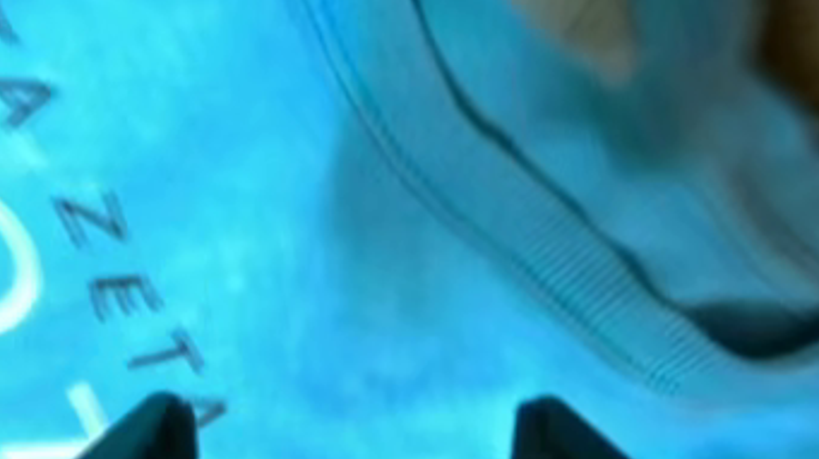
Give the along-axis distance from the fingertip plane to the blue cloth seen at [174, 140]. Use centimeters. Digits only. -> 5.7
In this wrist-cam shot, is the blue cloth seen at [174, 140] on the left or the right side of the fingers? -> left
